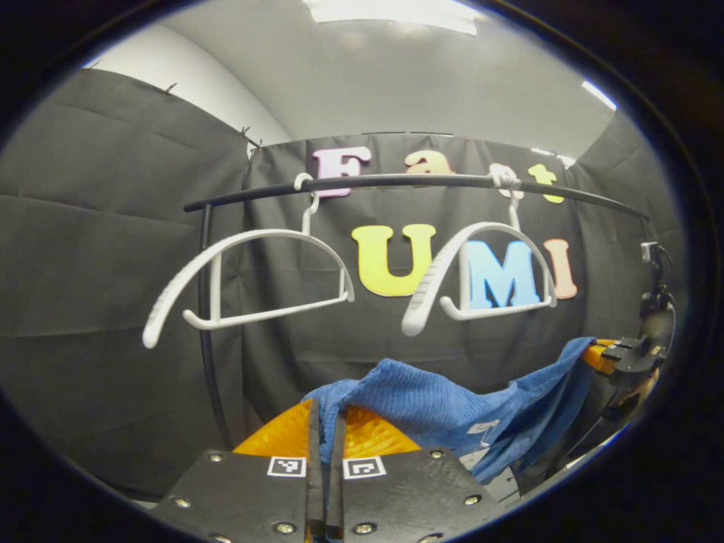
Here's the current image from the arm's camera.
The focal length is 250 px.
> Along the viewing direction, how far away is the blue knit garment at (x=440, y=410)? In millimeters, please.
116 mm
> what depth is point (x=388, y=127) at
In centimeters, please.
226.7 cm
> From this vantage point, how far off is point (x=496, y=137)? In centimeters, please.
217.5 cm
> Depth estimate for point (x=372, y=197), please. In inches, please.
38.5 in
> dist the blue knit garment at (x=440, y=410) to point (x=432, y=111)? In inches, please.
108.0 in
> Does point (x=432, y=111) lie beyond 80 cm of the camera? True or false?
True
